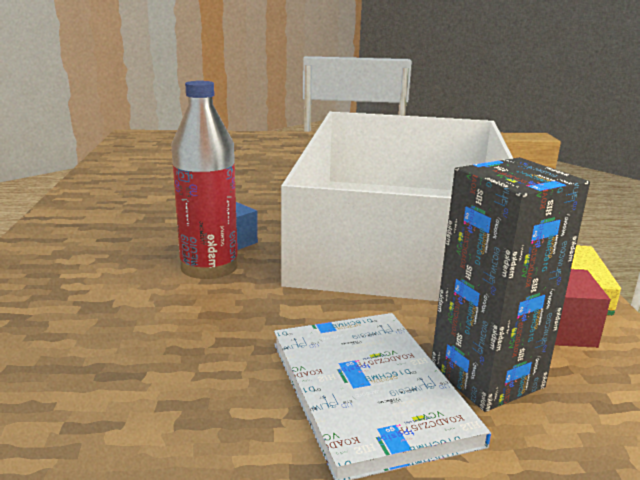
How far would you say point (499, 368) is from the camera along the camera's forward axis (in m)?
0.482

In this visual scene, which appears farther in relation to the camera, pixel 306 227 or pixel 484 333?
pixel 306 227

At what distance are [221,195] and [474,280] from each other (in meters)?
0.307

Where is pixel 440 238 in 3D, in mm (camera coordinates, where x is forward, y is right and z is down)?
(633, 126, -2)

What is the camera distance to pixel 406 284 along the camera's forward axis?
2.168 feet

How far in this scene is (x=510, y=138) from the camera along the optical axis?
7.307ft

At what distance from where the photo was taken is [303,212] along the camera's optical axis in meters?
0.645

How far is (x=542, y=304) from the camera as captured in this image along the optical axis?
479mm

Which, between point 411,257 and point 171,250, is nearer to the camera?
point 411,257

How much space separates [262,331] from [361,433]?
0.182m

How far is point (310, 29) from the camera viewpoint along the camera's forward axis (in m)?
4.732

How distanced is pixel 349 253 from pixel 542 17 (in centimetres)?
391.5

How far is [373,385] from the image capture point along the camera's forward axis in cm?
50.0

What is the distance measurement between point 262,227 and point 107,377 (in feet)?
1.178

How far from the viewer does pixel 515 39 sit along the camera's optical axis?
4.156m

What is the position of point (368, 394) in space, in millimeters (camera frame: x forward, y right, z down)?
(489, 39, 125)

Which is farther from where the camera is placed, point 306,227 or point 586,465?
point 306,227
